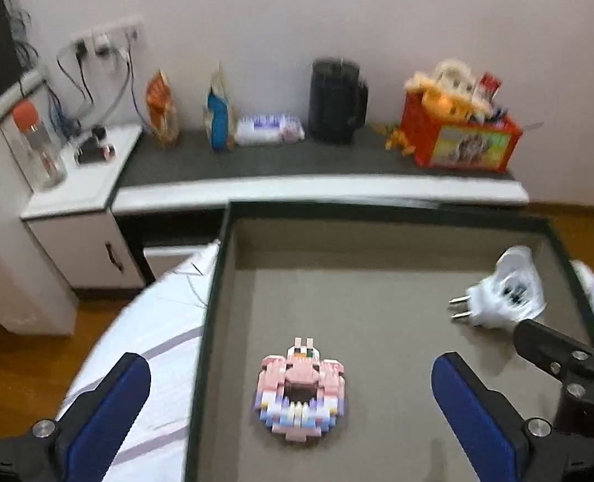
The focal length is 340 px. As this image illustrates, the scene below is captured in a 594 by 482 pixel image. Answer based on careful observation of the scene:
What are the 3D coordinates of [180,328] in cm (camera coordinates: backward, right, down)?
(-23.5, -8.5, 6.4)

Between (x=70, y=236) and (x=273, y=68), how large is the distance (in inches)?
29.77

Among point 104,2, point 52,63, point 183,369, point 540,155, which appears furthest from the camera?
point 540,155

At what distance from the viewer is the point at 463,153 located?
0.891 meters

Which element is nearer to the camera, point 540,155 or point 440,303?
point 440,303

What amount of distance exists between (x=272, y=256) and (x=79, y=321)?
1.070 metres

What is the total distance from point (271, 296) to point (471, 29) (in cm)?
106.3

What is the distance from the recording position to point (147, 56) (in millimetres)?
829

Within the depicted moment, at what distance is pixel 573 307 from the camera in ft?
0.677

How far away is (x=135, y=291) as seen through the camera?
40.61 inches

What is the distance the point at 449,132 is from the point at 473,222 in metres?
0.702

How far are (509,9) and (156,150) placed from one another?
1.210m

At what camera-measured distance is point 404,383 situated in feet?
0.688

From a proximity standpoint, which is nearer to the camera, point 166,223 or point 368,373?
point 368,373

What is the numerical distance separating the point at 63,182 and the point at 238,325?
86.2cm

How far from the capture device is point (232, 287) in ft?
0.838

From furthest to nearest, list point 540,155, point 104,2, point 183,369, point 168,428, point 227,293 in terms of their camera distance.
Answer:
1. point 540,155
2. point 104,2
3. point 227,293
4. point 183,369
5. point 168,428

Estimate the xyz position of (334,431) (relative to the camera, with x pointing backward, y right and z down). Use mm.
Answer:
(-188, 24, 118)

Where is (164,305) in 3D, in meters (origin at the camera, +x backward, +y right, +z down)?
(-0.248, -0.103, 0.050)

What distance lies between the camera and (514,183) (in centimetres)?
90.3

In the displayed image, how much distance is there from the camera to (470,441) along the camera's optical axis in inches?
2.92

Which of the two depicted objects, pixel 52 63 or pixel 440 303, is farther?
pixel 52 63

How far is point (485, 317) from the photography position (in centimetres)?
22.3
